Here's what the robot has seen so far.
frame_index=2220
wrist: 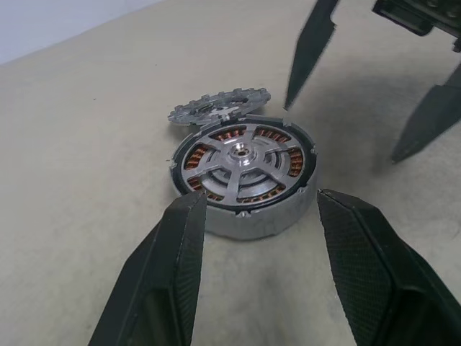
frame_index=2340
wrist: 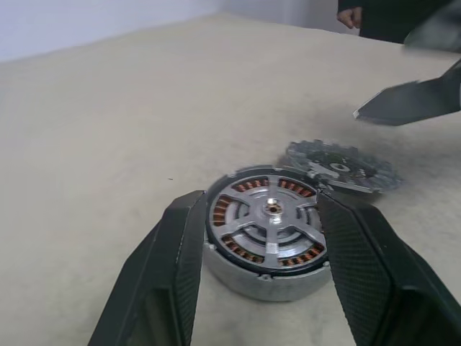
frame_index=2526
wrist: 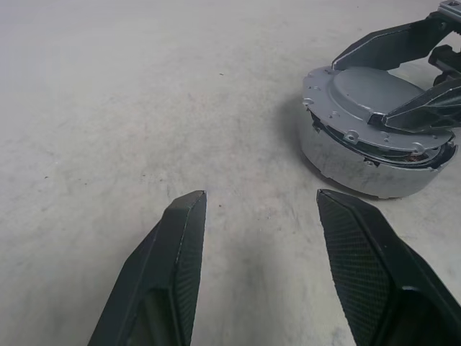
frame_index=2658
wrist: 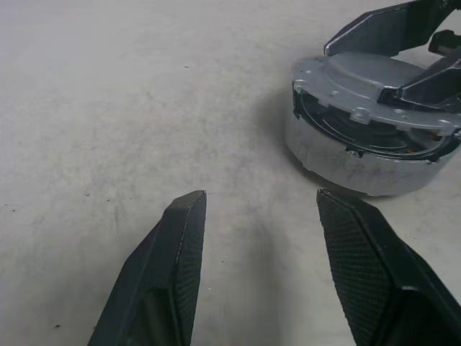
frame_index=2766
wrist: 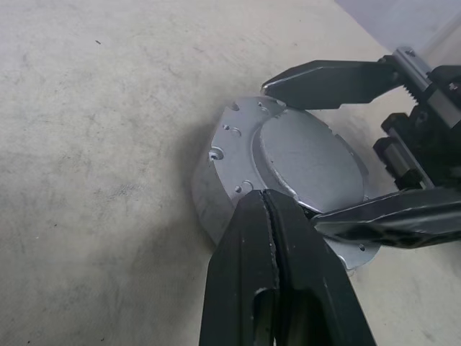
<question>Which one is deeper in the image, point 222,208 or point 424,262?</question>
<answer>I think point 424,262.</answer>
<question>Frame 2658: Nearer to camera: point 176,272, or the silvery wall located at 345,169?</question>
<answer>Point 176,272 is in front.</answer>
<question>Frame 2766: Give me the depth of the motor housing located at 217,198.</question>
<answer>It's 10.8 centimeters away.</answer>
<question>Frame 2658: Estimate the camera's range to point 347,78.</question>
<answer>About 13.2 centimeters from the camera.</answer>
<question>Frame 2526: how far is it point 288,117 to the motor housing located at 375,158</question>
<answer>Close to 8.0 centimeters.</answer>
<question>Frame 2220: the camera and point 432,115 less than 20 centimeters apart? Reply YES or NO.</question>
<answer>YES</answer>
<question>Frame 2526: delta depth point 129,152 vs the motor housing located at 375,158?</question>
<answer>Depth difference is 3.1 centimeters.</answer>
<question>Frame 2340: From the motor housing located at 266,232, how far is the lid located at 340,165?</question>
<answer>Somewhere around 8.7 centimeters.</answer>
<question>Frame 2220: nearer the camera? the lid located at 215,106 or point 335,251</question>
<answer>Point 335,251 is closer.</answer>
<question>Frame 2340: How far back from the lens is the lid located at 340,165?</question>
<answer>I'd estimate 21.1 centimeters.</answer>
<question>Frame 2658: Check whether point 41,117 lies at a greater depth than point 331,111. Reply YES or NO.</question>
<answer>YES</answer>
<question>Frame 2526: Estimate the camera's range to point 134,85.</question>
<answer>Around 22.5 centimeters.</answer>
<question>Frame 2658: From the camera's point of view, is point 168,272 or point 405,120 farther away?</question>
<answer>Point 405,120.</answer>
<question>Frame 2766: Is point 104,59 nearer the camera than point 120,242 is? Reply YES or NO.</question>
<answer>NO</answer>
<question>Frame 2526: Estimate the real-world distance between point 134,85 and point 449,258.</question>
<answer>My estimate is 23.5 centimeters.</answer>
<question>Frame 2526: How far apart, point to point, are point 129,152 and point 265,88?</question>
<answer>~12.3 centimeters</answer>
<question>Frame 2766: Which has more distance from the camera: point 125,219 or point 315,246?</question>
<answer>The farther one is point 125,219.</answer>
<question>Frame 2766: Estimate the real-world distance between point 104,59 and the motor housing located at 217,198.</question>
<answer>roughly 10.9 centimeters</answer>
